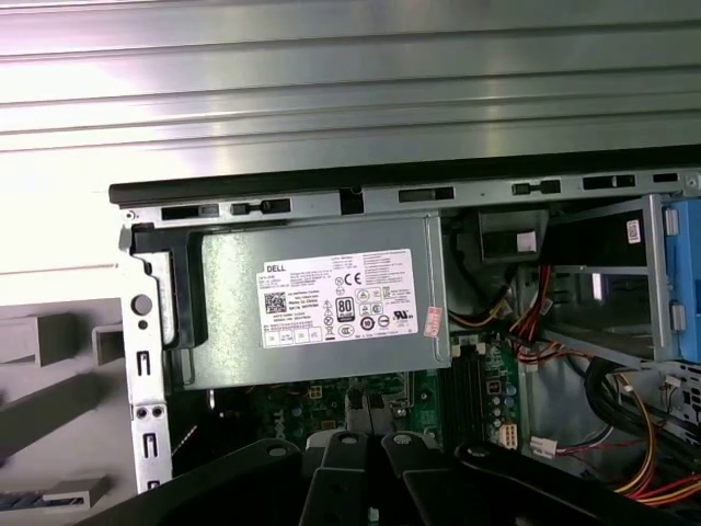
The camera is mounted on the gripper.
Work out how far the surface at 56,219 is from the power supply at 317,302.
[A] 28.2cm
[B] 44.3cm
A
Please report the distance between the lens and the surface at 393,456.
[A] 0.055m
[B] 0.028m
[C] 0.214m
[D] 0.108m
D
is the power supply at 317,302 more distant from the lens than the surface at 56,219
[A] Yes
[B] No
B
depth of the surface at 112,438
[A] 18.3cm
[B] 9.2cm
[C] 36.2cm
C
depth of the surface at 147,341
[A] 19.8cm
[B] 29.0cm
A
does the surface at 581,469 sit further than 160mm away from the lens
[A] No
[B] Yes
B
